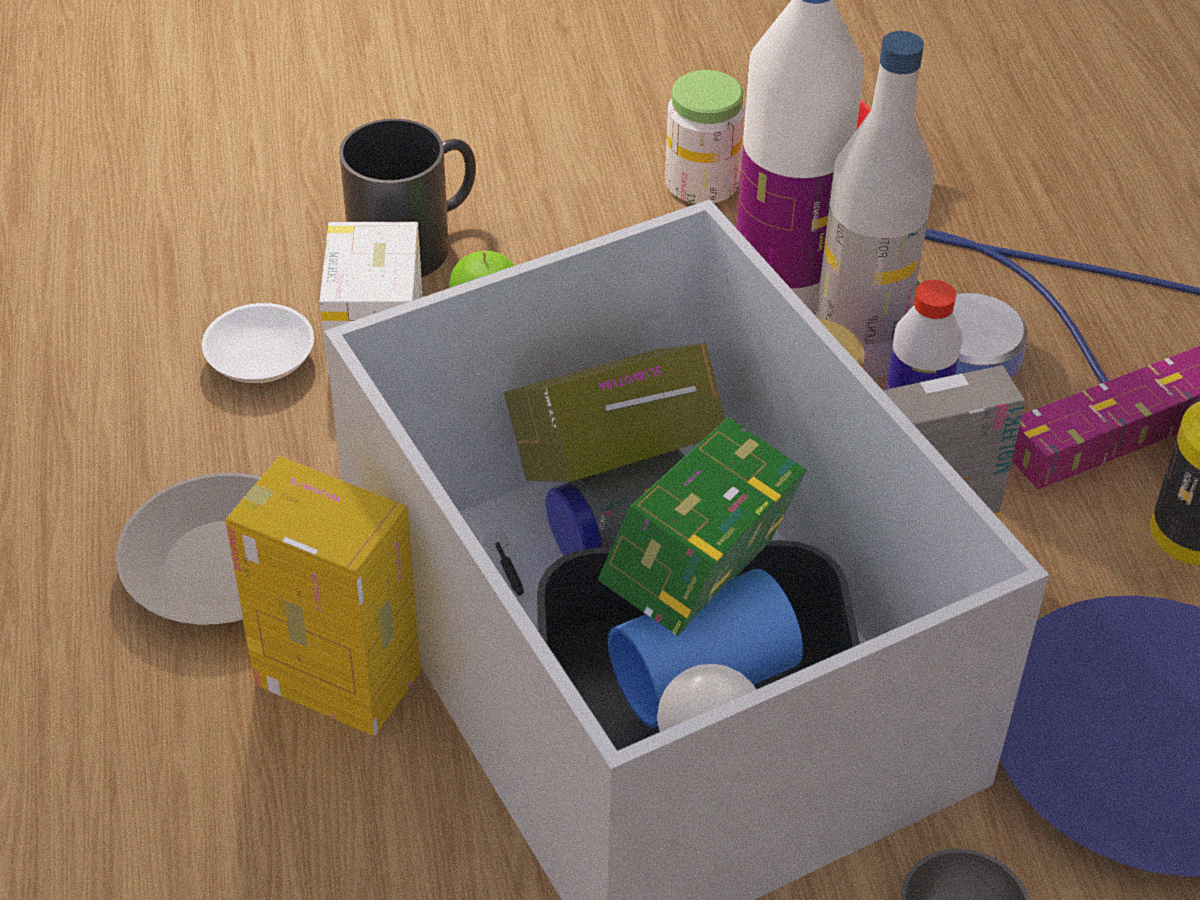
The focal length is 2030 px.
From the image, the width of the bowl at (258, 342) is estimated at 9 centimetres.
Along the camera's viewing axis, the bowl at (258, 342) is 166 centimetres out.
